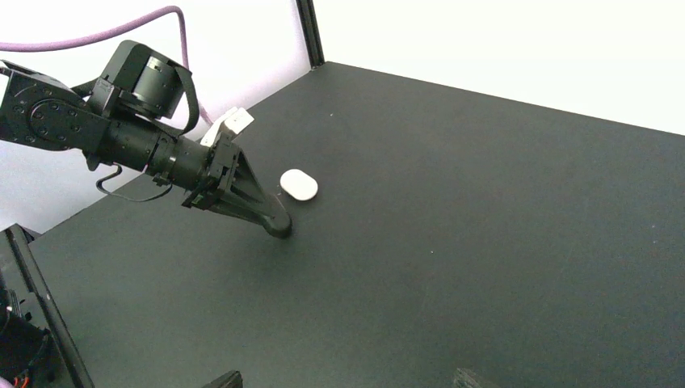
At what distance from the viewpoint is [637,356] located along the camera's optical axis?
0.297m

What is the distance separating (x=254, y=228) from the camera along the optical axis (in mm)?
488

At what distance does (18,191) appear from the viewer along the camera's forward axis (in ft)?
1.845

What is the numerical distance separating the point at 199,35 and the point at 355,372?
663mm

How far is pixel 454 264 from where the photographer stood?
0.393 meters

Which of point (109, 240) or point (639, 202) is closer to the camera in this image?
point (639, 202)

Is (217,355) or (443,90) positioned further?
(443,90)

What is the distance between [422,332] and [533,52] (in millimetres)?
483

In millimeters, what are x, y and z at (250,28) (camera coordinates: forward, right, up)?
(758, -193, 363)

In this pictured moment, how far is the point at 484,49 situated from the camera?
0.609 meters

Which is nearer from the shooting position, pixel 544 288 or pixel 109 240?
pixel 544 288

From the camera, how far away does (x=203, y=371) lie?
1.148 ft

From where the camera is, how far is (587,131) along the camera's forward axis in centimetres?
52.1

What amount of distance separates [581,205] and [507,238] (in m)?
0.107

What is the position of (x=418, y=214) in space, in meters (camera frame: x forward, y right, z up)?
(0.456, 0.104, -0.025)

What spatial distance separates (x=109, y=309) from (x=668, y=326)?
0.590 m

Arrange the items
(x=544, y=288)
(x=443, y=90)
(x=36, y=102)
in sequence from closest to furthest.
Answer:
(x=36, y=102) → (x=544, y=288) → (x=443, y=90)

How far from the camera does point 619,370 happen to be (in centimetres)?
29.2

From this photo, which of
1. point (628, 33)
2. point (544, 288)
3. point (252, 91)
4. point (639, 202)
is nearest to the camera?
point (544, 288)

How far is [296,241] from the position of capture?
0.458 m

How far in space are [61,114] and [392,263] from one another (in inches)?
13.75

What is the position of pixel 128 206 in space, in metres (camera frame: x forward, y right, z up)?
(0.573, -0.347, -0.019)

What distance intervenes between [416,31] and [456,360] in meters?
0.595
